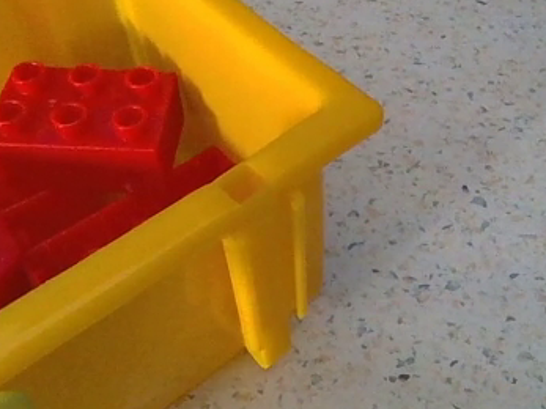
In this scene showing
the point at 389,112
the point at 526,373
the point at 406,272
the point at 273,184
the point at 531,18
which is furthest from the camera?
the point at 531,18

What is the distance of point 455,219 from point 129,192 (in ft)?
0.340

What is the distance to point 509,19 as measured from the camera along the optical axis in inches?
10.44

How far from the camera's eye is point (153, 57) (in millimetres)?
196

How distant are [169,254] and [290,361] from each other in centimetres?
7.9

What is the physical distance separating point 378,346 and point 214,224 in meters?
0.084

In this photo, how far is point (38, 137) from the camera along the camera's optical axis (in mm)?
169

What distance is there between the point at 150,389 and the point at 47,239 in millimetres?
53

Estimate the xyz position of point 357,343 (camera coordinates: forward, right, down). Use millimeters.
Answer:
(177, 25, 40)

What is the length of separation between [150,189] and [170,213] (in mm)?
67

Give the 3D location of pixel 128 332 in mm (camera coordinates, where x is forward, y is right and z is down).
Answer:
(123, -28, 25)

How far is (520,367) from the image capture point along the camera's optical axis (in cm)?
16.9

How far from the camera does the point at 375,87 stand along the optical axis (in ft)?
0.797

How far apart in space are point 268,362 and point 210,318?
0.109 feet

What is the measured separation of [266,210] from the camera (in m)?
0.119

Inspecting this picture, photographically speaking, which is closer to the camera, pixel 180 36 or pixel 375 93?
pixel 180 36

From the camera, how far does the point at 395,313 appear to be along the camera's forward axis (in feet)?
0.597

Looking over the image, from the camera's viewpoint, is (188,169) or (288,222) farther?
(188,169)

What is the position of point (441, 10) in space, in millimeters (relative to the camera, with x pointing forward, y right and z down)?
(271, 76, -88)

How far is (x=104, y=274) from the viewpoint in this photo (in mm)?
106

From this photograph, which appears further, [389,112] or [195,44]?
[389,112]

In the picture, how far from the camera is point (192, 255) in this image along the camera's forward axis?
112 mm

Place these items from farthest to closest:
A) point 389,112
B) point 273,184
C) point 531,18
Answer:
point 531,18 > point 389,112 > point 273,184
